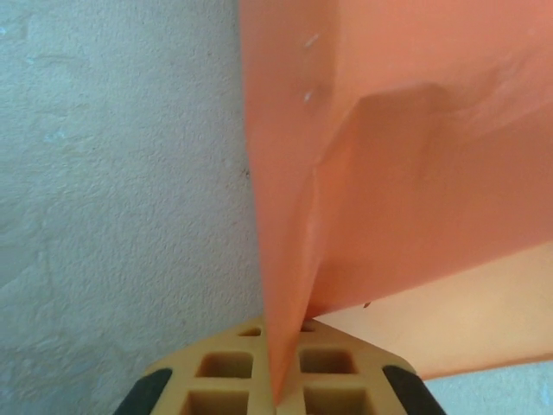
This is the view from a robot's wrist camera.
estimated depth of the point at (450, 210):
10.7 cm
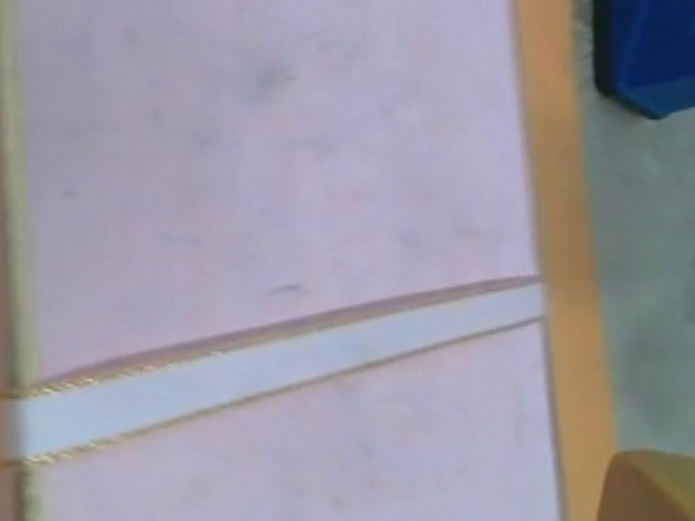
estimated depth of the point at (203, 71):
15.3 cm
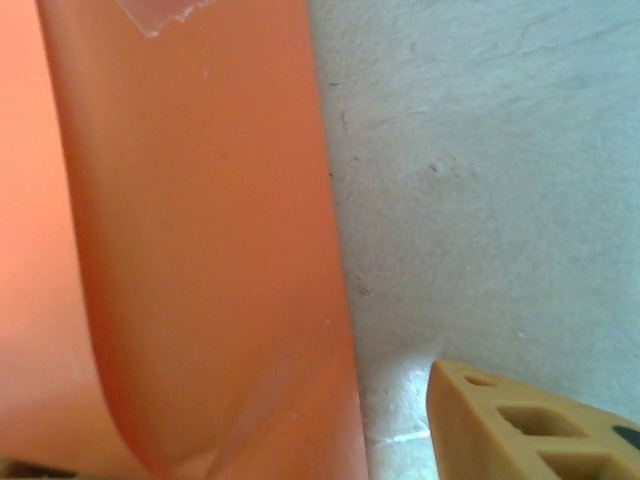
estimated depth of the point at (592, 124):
7.9 cm
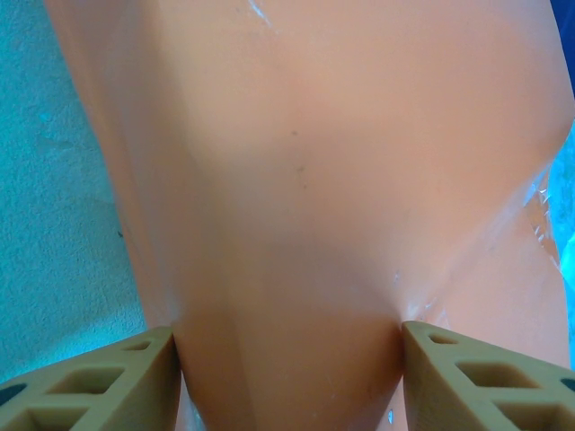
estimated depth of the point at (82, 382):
7.2 cm
